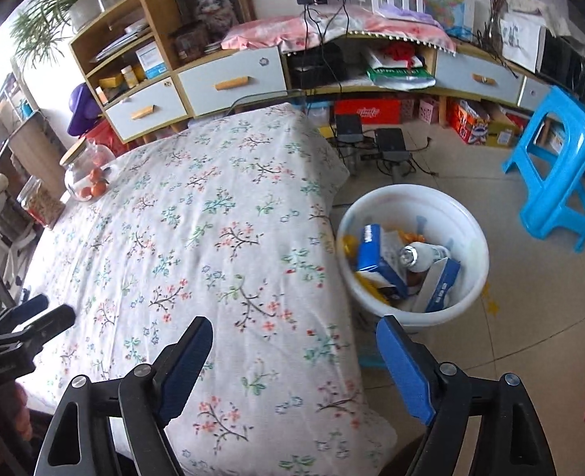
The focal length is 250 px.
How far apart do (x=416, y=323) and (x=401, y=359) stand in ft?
0.505

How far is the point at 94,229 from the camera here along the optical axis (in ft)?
1.186

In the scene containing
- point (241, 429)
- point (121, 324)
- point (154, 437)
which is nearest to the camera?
point (154, 437)

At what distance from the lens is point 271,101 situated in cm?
83.0

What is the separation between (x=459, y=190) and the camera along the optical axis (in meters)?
0.679

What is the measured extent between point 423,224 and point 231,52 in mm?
791

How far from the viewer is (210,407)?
0.178m

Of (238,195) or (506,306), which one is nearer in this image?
(238,195)

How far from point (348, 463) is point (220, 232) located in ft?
0.930

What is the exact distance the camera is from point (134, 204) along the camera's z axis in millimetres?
379

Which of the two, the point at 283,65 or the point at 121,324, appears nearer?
the point at 121,324

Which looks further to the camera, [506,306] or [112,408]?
[506,306]

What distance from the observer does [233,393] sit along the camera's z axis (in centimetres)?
18.4

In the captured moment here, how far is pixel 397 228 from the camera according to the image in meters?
0.362

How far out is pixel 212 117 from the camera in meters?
0.888

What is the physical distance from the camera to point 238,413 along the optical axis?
0.566 ft

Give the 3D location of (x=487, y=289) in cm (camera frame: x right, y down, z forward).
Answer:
(50.2, 12.4, 48.4)

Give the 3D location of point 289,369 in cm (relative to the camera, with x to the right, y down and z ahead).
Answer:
(-0.3, 11.2, 19.1)

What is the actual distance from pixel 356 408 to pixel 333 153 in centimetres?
51.2

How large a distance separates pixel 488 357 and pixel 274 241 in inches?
21.90

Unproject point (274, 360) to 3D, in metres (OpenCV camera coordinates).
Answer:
(-0.016, 0.106, 0.198)

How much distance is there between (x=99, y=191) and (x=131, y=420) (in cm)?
55.2

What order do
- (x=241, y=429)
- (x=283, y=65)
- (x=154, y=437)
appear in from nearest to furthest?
(x=154, y=437) < (x=241, y=429) < (x=283, y=65)
